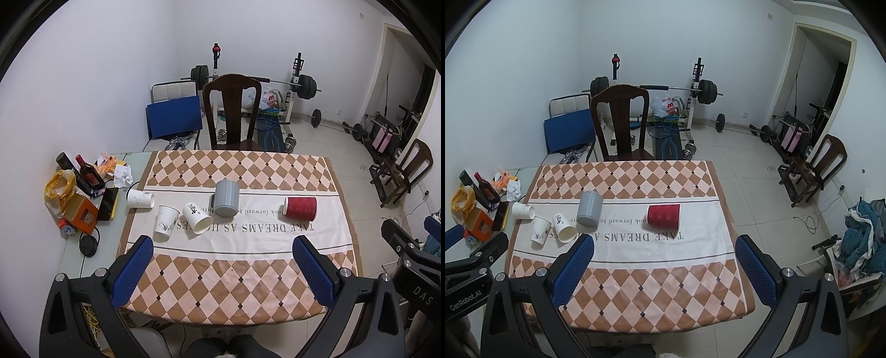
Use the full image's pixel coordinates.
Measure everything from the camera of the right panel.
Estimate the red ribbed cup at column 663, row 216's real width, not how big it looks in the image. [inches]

I'd say 3.7 in.

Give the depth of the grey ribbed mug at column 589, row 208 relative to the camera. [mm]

It's 464 mm away.

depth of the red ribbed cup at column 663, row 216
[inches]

18.7 in or so.

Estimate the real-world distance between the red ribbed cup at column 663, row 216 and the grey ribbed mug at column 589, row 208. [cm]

Approximately 21.7 cm.

